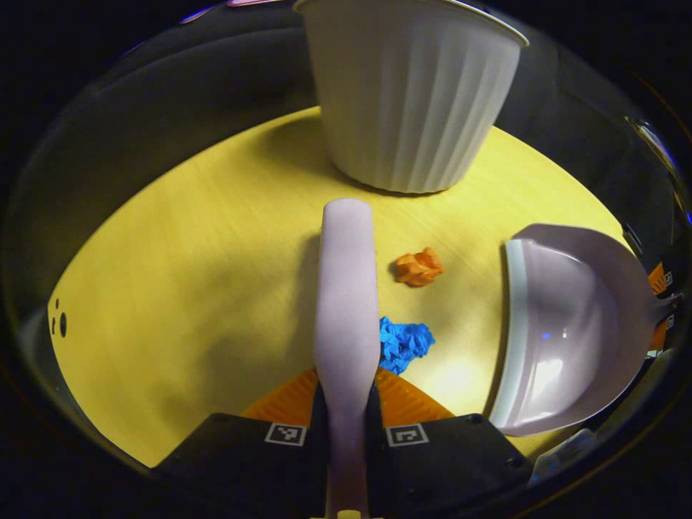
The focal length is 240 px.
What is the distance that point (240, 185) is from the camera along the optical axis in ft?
0.737

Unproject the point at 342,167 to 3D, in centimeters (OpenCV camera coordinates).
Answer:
(-0.4, -10.7, 21.9)

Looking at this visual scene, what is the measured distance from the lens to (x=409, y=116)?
13.3 cm

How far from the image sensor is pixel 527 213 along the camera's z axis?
8.09 inches

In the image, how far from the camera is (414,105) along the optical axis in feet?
0.396

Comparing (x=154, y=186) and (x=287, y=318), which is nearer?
(x=287, y=318)

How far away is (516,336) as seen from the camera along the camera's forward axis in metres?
0.143

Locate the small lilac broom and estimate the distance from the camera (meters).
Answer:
[346, 288], 0.124 meters

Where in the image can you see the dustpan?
(564, 331)

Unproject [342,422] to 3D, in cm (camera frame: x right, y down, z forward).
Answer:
(-0.2, 9.0, 8.7)

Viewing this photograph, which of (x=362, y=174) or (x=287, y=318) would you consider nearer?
(x=287, y=318)

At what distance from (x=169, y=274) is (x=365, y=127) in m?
0.233

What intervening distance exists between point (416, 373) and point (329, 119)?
248mm

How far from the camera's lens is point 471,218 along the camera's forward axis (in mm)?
202

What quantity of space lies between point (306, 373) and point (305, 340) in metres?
0.033

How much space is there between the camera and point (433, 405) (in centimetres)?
8.4

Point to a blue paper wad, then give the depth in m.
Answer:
[406, 344], 0.140 m

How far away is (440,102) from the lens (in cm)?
11.4

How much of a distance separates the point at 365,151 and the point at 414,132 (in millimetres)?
47

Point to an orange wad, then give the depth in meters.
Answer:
(418, 268), 0.164 meters

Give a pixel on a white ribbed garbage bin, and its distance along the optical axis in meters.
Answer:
(408, 94), 0.111 meters

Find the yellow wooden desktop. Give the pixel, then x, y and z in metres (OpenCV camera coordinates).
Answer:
(185,288), at (-0.145, 0.029, 0.171)
